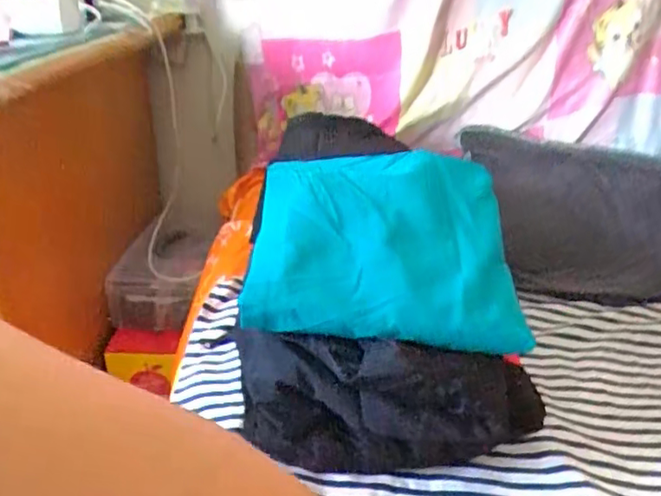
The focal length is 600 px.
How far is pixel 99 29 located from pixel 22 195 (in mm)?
312

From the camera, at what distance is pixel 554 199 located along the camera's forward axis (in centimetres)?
95.2

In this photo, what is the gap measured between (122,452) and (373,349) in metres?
0.348

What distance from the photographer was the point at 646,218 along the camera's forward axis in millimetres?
934

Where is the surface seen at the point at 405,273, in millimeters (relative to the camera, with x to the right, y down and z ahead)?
(73, 25, 585)

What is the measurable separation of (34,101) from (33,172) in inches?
5.89

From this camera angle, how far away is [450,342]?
546mm

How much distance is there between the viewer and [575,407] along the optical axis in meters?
0.674

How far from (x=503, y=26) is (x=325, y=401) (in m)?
0.888

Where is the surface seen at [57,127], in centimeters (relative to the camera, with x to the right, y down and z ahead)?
(-38.0, -16.8, 84.1)

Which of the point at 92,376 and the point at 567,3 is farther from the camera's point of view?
the point at 567,3

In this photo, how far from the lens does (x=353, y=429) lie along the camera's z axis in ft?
1.825

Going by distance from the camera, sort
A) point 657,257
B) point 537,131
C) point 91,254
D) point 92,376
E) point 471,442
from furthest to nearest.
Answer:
point 537,131, point 91,254, point 657,257, point 471,442, point 92,376

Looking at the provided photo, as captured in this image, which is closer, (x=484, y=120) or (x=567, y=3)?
(x=567, y=3)

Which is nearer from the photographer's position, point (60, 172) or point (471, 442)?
point (471, 442)

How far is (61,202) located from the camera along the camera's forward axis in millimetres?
955

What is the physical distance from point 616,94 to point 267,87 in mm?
671

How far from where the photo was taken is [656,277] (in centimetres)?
87.8

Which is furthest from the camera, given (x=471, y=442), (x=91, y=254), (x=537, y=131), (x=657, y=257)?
(x=537, y=131)

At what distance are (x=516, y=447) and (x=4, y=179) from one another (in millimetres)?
823

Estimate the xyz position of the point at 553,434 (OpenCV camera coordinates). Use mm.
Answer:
(228, 191, 617)

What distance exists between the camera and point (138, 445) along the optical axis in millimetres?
197

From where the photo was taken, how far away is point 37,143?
87.8 cm
